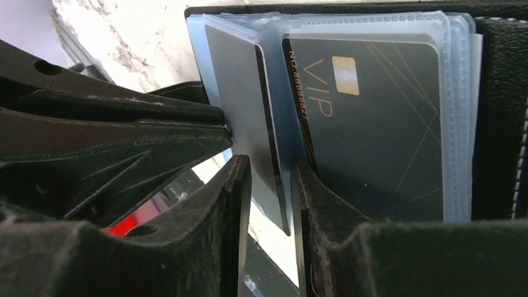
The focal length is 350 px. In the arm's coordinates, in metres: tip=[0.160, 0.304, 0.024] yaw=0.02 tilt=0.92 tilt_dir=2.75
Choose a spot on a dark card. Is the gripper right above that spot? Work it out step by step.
Dark card: pixel (364, 82)
Spot straight below the gripper: (270, 162)
Offset right in the image ~ 0.042 m
Offset up in the image ~ 0.052 m
Image right, in the arm's axes = (cos(yaw), sin(yaw)) = (cos(0.02), sin(0.02)) = (1.000, 0.020)
Image up, in the arm's axes = (-sin(yaw), cos(yaw)) = (-0.020, 1.000)
Move = offset right * image right + offset up * image up = 0.042 * (1.000, 0.020) + 0.052 * (-0.020, 1.000) = (0.041, 0.053) m
New position = tip + move = (0.160, 0.304) + (0.041, 0.053) = (0.201, 0.357) m
Length of the move = sqrt(0.041**2 + 0.053**2) = 0.067 m
Lined up (within 0.02 m)? 0.067 >= 0.02, so no
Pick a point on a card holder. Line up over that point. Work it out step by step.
Card holder: pixel (519, 23)
Spot straight below the gripper: (270, 162)
Offset right in the image ~ 0.074 m
Offset up in the image ~ 0.075 m
Image right, in the arm's axes = (cos(yaw), sin(yaw)) = (cos(0.02), sin(0.02)) = (1.000, 0.020)
Image up, in the arm's axes = (-sin(yaw), cos(yaw)) = (-0.020, 1.000)
Move = offset right * image right + offset up * image up = 0.074 * (1.000, 0.020) + 0.075 * (-0.020, 1.000) = (0.072, 0.076) m
New position = tip + move = (0.160, 0.304) + (0.072, 0.076) = (0.232, 0.380) m
Length of the move = sqrt(0.072**2 + 0.076**2) = 0.105 m
Lined up already (within 0.02 m)? 0.105 >= 0.02, so no
